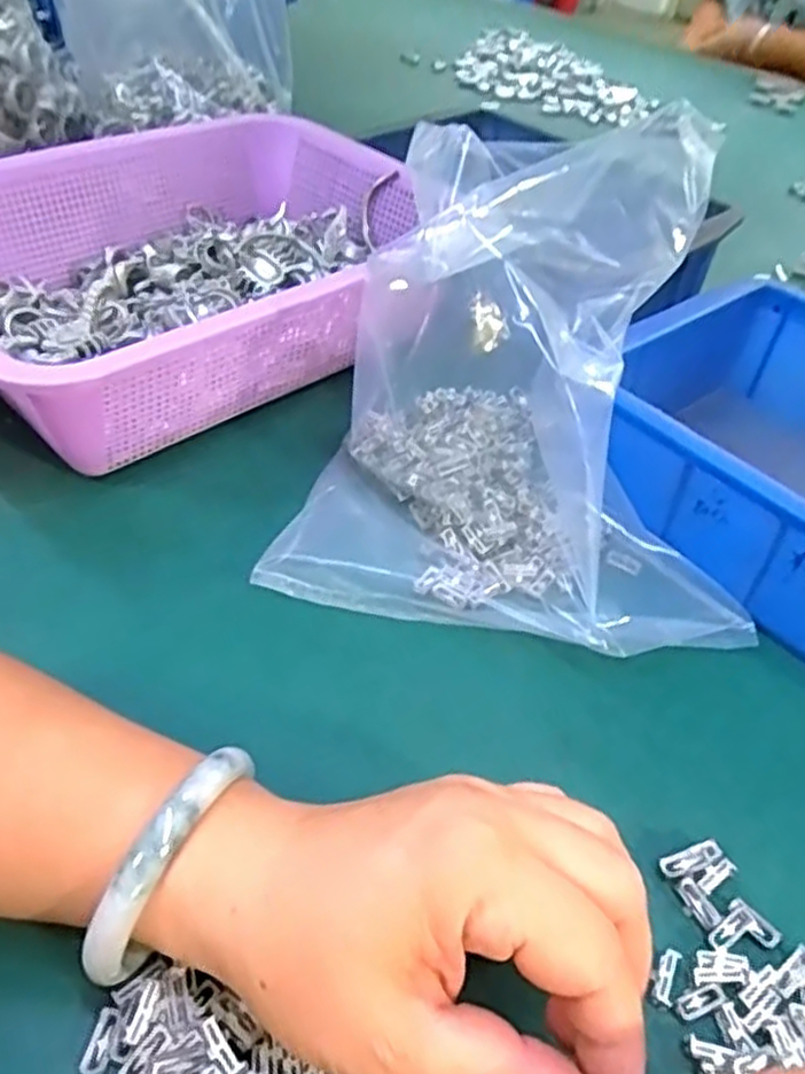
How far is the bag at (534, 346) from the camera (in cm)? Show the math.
Edges: (661, 108), (661, 650)
Actual size ≈ 24.0 cm
Size in pixels = 650 - 108 = 542 px
Focal length ≈ 810 px
Depth = focal length × actual size / size in pixels = 810 × 24.0 / 542 = 35.9 cm
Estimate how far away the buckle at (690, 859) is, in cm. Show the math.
Edges: (661, 872), (720, 848)
Actual size ≈ 2.2 cm
Size in pixels = √((720 - 661)² + (872 - 848)²) = 64 px
Depth = focal length × actual size / size in pixels = 810 × 2.2 / 64 = 27.8 cm
